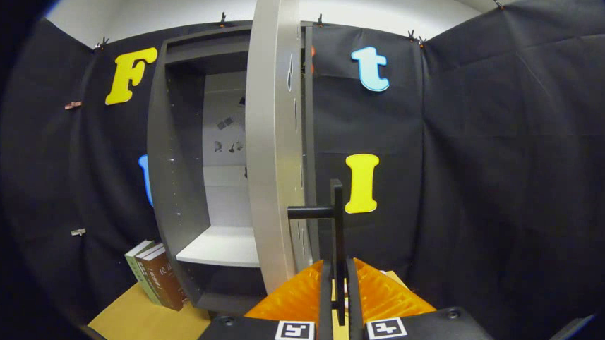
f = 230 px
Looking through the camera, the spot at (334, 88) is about 764 mm away.
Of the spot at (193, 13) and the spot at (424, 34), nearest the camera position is the spot at (193, 13).
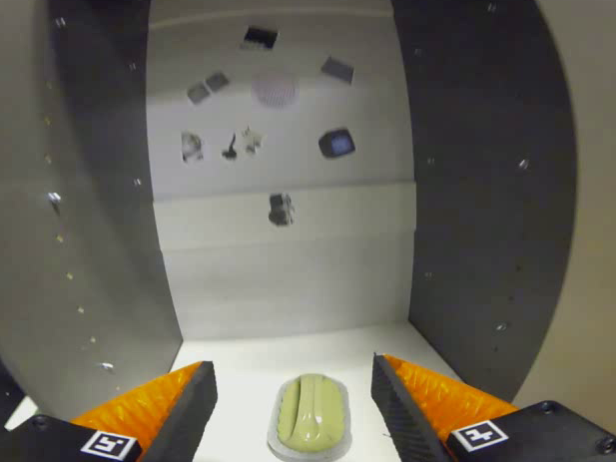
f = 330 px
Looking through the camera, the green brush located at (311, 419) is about 230 mm away.
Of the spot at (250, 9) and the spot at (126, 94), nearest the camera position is the spot at (126, 94).
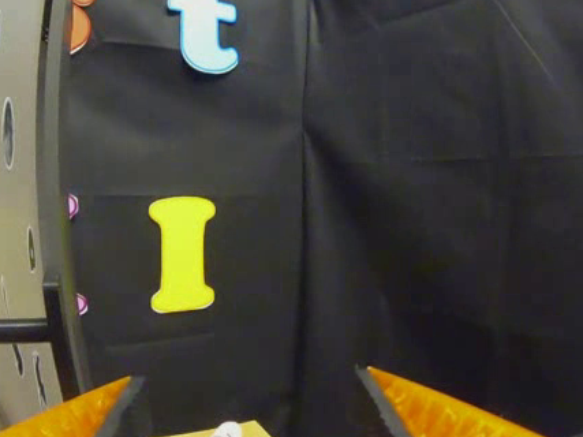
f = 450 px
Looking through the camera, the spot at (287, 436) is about 1455 mm away.
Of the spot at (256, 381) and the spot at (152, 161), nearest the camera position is the spot at (152, 161).
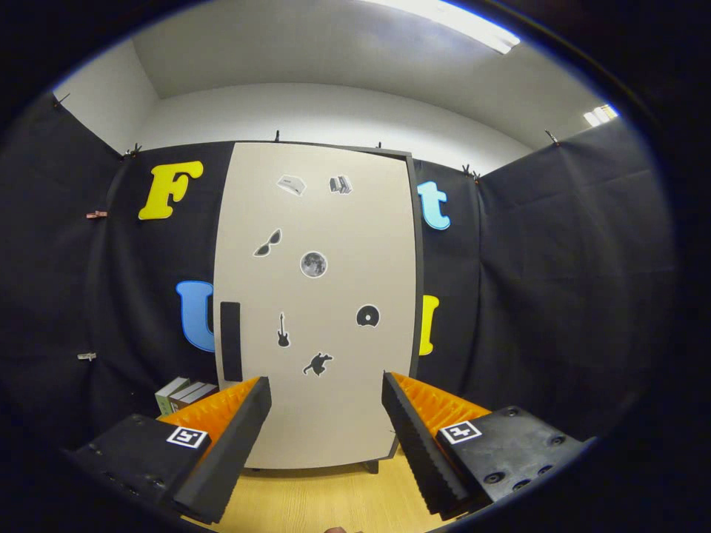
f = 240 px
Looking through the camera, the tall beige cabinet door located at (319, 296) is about 369 mm away.
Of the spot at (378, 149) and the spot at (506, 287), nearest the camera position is the spot at (378, 149).
